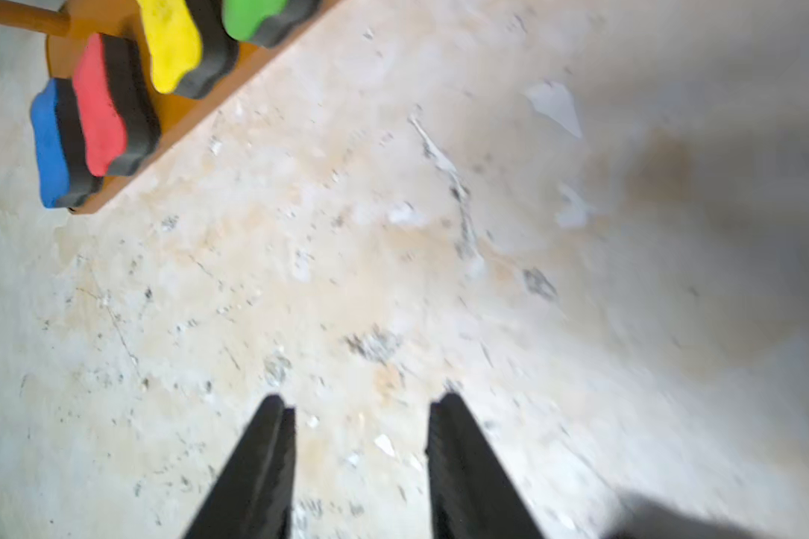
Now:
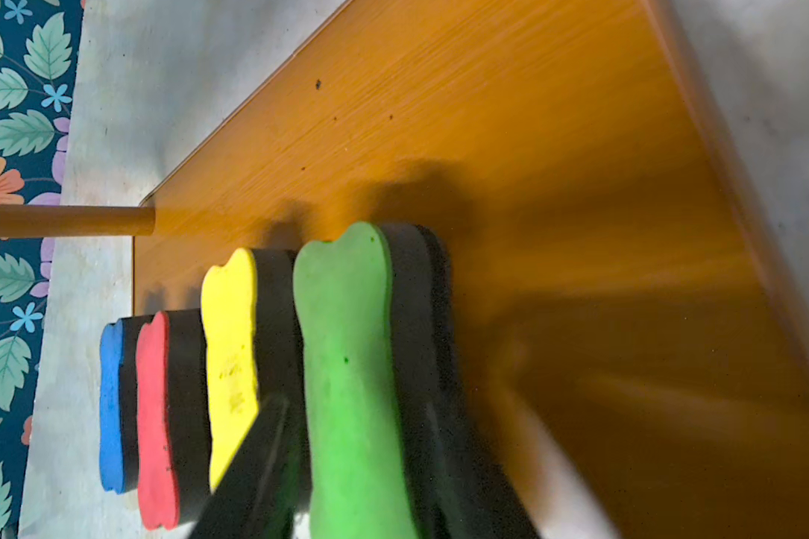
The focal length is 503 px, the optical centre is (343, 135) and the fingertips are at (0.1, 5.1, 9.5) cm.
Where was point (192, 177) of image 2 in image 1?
out of view
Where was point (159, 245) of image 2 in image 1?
[73, 41]
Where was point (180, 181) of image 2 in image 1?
out of view
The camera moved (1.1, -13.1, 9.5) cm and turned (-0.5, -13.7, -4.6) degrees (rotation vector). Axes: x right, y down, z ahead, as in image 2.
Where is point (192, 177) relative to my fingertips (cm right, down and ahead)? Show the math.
Match in image 1: out of view, so can't triangulate
Depth by eye ~ 24.7 cm
Right of the camera ~ -7.4 cm
Down from the camera ~ 1.9 cm
Offset = (right, down, depth) - fingertips = (-7.4, 1.9, 24.7) - (0.1, 5.1, 9.5) = (-7.5, -3.2, 15.2) cm
Between the fingers? no
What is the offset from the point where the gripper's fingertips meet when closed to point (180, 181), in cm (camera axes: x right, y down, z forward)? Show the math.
Match in image 1: out of view, so can't triangulate
Depth by eye ~ 25.9 cm
Right of the camera ~ -8.5 cm
Down from the camera ~ 2.2 cm
Offset = (right, down, depth) - fingertips = (-8.5, 2.2, 25.9) - (0.1, 5.1, 9.5) = (-8.6, -2.9, 16.4) cm
Between the fingers? no
